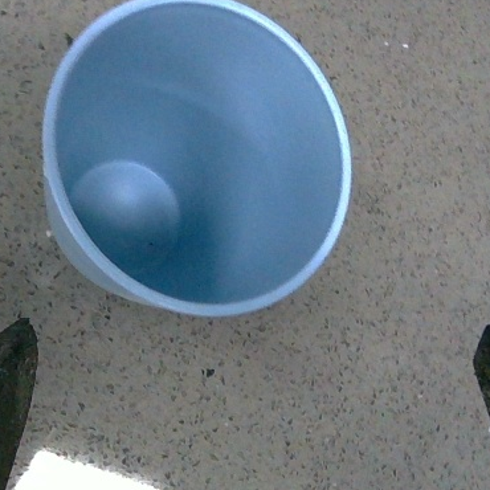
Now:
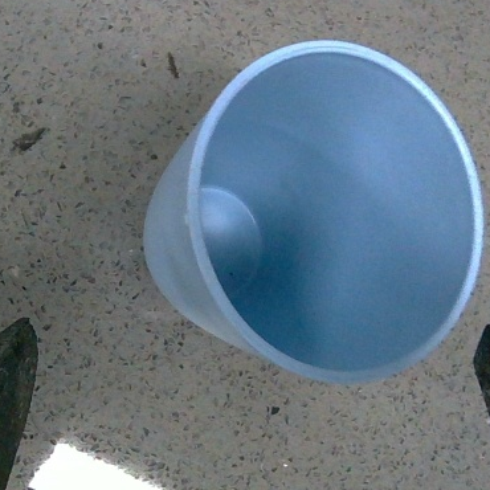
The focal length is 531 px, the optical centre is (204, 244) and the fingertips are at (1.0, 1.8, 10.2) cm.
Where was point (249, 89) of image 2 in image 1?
[106, 48]
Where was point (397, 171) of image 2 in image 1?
[275, 117]
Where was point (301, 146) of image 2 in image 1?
[188, 105]
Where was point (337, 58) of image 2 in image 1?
[188, 9]
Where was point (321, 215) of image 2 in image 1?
[220, 171]
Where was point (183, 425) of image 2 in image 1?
[119, 396]
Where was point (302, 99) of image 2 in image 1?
[166, 55]
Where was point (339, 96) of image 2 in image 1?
[202, 47]
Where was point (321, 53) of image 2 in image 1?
[170, 4]
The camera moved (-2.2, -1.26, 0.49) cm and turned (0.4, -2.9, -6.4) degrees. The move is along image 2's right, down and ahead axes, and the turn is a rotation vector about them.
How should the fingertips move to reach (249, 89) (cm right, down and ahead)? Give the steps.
Same point in image 1: (106, 48)
Lens distortion: small
Without the rotation = (106, 48) rotated by (-0.4, 2.9, 6.4) degrees = (156, 45)
Shift in x = 156 - 249 = -93 px
Pixels from centre = 156 - 204 = -48 px
Depth = (focal length * move right - pixels from centre * move ahead) / shift = (531 * (-2.2) - (-48) * 0.49) / (-93) = (-1168.2 - (-23.52)) / (-93) = -1144.68 / (-93) = 12.3 cm
Right of the camera = (x - centre x) * depth / focal length = (249 - 204) * 12.3 / 531 = 1.0 cm
Down from the camera = (y - centre y) * depth / focal length = (89 - 244) * 12.3 / 531 = -3.6 cm
Offset = (right, down, depth) - fingertips = (1.0, -3.6, 12.3) - (1.0, 1.8, 10.2) = (0.0, -5.4, 2.1) cm
Is that point where the fingertips would close? no
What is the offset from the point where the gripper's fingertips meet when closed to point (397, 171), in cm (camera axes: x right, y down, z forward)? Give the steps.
Same point in image 1: (275, 117)
Lens distortion: small
Without the rotation = (275, 117) rotated by (-0.4, 2.9, 6.4) degrees = (316, 130)
Shift in x = 316 - 397 = -81 px
Pixels from centre = 316 - 204 = 112 px
Depth = (focal length * move right - pixels from centre * move ahead) / shift = (531 * (-2.2) - 112 * 0.49) / (-81) = (-1168.2 - 54.88) / (-81) = -1223.08 / (-81) = 15.1 cm
Right of the camera = (x - centre x) * depth / focal length = (397 - 204) * 15.1 / 531 = 5.5 cm
Down from the camera = (y - centre y) * depth / focal length = (171 - 244) * 15.1 / 531 = -2.1 cm
Offset = (right, down, depth) - fingertips = (5.5, -2.1, 15.1) - (1.0, 1.8, 10.2) = (4.5, -3.9, 4.9) cm
Is that point where the fingertips would close? no
